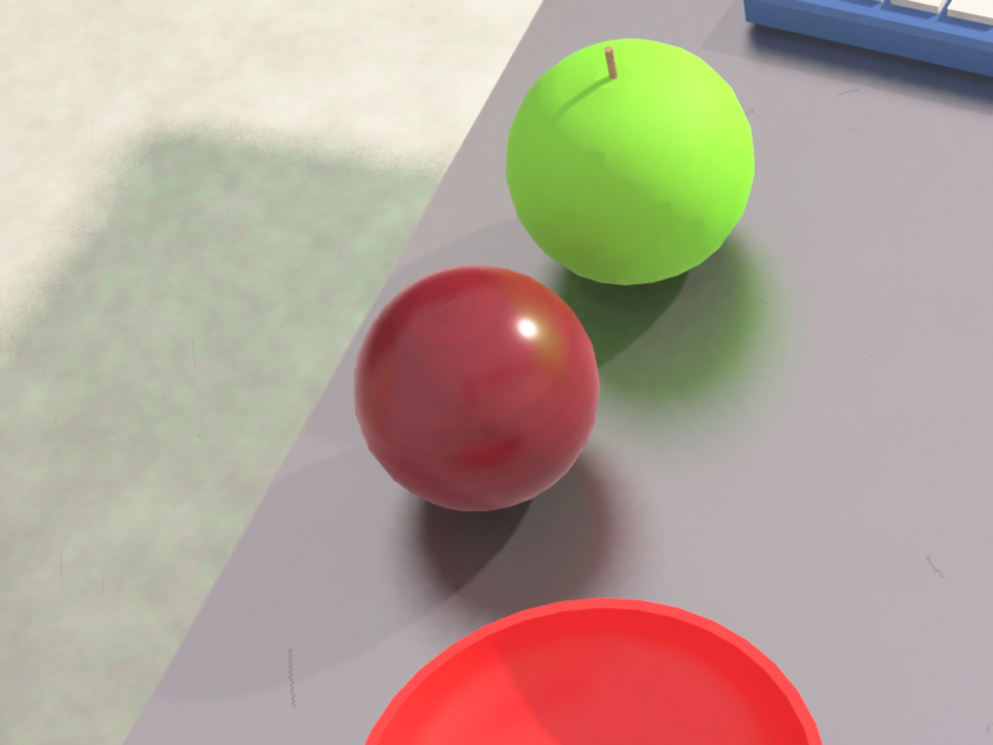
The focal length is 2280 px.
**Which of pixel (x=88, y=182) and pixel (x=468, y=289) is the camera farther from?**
Pixel (x=88, y=182)

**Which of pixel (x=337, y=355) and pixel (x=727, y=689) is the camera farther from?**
Pixel (x=337, y=355)

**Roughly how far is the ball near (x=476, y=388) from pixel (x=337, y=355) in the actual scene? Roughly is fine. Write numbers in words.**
One hundred four centimetres

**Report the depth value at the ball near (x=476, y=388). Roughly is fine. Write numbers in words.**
Fifty-eight centimetres

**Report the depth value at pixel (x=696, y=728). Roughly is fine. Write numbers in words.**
Fifty-seven centimetres

